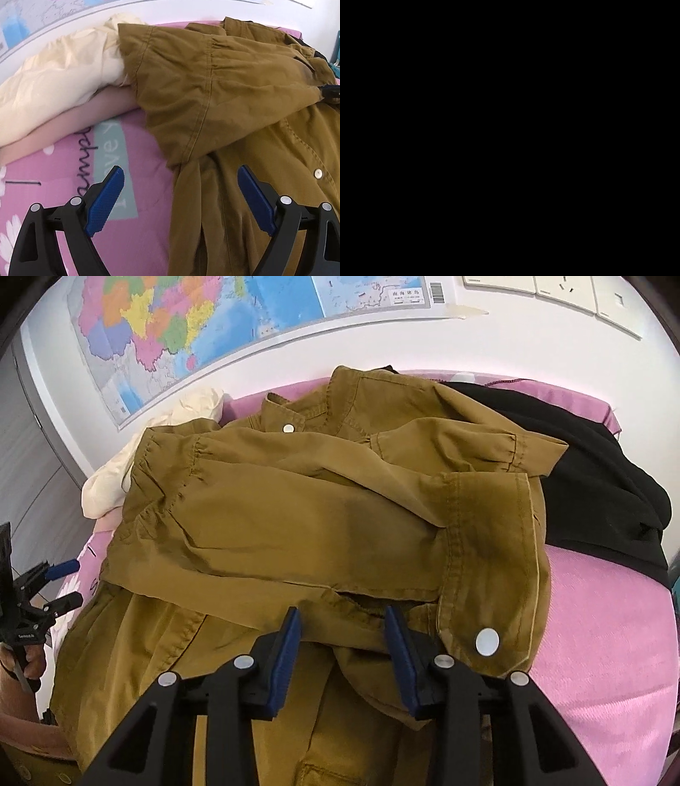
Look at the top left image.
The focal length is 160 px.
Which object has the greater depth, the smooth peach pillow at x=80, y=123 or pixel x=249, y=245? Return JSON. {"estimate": "smooth peach pillow at x=80, y=123"}
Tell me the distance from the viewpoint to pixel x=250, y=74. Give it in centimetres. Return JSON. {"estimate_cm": 19.9}
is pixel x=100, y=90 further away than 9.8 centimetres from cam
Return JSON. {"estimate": true}
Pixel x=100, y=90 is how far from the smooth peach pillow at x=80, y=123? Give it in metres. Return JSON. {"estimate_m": 0.055}
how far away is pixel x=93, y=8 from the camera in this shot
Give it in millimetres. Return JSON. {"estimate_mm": 256}
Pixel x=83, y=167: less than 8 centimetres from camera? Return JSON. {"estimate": false}
